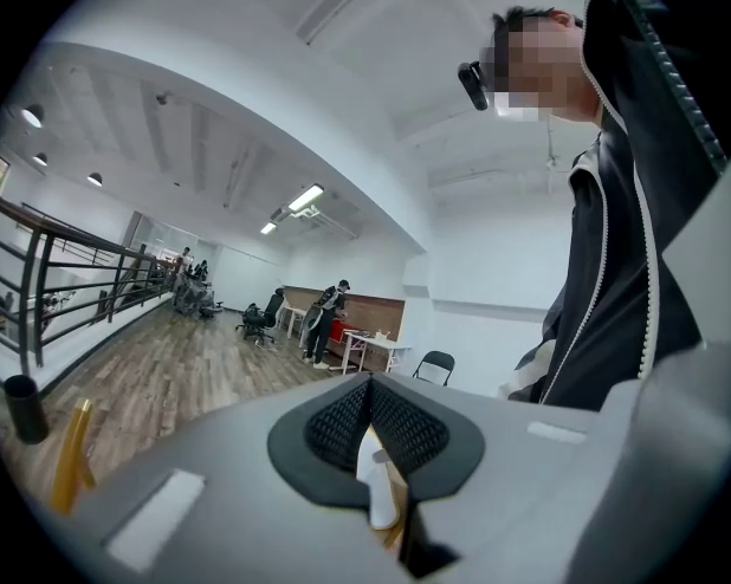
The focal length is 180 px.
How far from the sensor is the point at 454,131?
156.1 cm

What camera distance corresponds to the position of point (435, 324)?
2432 millimetres

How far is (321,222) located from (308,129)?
3.00m

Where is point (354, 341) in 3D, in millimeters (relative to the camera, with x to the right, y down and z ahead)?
(-190, 832, 2952)

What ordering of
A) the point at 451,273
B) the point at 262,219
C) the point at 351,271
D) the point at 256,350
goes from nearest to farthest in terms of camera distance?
1. the point at 451,273
2. the point at 256,350
3. the point at 351,271
4. the point at 262,219

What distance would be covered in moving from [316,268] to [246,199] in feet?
9.61

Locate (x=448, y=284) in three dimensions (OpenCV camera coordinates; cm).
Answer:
(115.7, -10.3, 233.7)

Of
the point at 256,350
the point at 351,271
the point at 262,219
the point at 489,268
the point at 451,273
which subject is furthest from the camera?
the point at 262,219

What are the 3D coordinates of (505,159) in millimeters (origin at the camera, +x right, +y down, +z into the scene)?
(1823, -1720, 1606)

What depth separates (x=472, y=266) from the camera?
7.079 ft

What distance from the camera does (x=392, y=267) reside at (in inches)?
126.34

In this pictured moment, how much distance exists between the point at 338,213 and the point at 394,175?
227.7 centimetres

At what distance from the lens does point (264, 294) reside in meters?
5.55

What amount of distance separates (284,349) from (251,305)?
160.3cm

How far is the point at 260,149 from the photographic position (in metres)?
2.43

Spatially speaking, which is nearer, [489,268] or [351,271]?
[489,268]

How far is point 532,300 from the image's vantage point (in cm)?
159.4

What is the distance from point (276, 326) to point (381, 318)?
3623mm

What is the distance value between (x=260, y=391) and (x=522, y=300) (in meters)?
3.07

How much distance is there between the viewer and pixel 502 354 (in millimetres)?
1784

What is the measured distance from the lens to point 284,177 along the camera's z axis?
10.471ft

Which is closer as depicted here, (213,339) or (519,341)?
(519,341)

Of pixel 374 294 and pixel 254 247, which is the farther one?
pixel 254 247
